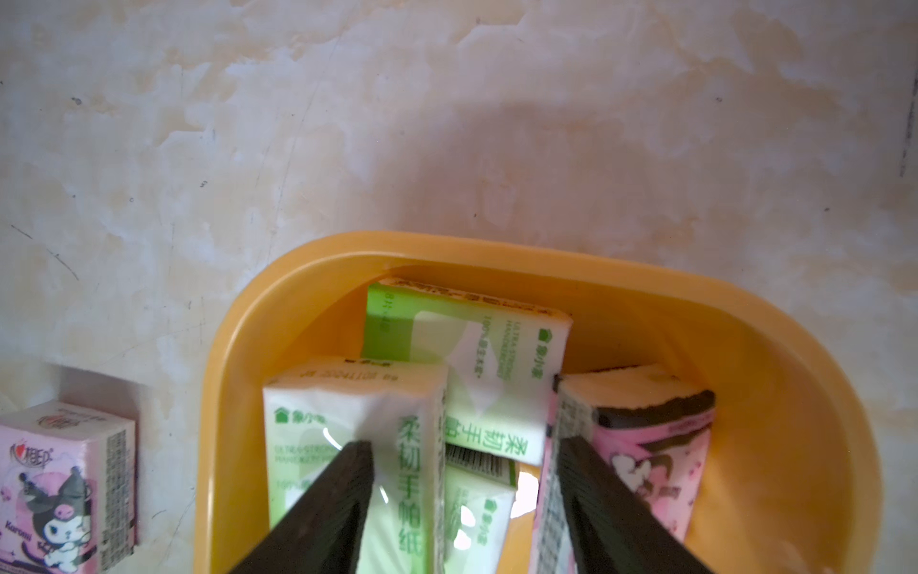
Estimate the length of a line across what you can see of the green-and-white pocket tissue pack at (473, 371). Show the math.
True span ~ 6.5 cm
Opposite edges: (363, 348), (551, 388)
Span in the image = sqrt((551 - 363)**2 + (388 - 348)**2) = 192 px
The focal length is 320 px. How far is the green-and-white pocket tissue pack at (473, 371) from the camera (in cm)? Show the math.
Depth = focal length * true span / span in the image = 320 * 6.5 / 192 = 10.8 cm
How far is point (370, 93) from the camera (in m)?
0.144
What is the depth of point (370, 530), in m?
0.093
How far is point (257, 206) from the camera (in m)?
0.155
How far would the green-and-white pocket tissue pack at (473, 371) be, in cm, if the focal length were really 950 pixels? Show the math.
Depth = focal length * true span / span in the image = 950 * 6.5 / 192 = 32.2 cm
